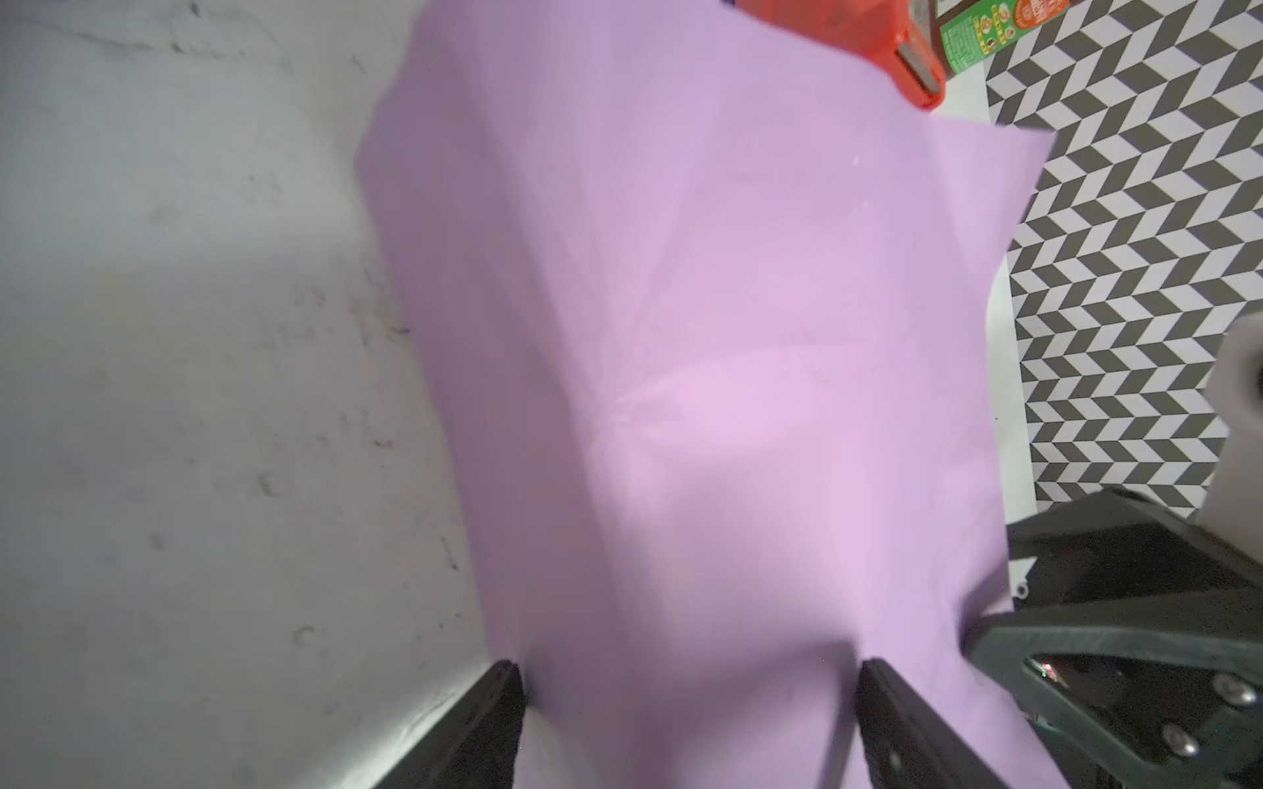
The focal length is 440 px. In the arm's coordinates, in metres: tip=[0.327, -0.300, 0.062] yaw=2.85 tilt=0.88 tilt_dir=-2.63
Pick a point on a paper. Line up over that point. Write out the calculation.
Paper: pixel (691, 248)
Spot straight below the gripper: (665, 669)
Offset right in the picture ≈ -0.025 m (measured parallel to the ground, though from here the point appears right of the landing spot)
Offset up in the picture ≈ 0.067 m
Picture right, in the arm's axes = (cos(yaw), sin(yaw)) = (cos(2.85), sin(2.85)) = (-0.958, 0.287)
Picture up, in the arm's axes = (-sin(yaw), cos(yaw)) = (-0.287, -0.958)
Move = offset right × picture right + offset up × picture up = -0.025 × (-0.958, 0.287) + 0.067 × (-0.287, -0.958) = (0.005, -0.071) m
Target = tip + move = (0.327, -0.300) + (0.005, -0.071) = (0.332, -0.371) m
Distance to move = √(0.005² + (-0.071)²) = 0.071 m
Already lined up (within 0.02 m)? 0.071 ≥ 0.02, so no
